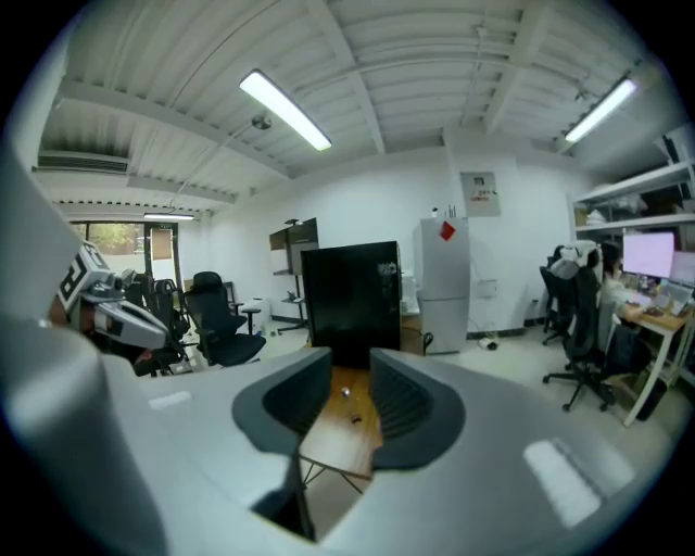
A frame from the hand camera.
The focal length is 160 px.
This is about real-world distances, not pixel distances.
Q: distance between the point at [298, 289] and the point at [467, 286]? About 231 centimetres, straight-line.
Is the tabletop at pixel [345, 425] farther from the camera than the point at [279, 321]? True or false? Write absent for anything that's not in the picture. false
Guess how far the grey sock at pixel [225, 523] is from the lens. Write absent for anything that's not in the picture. absent
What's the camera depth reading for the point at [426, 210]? The depth is 196 centimetres.
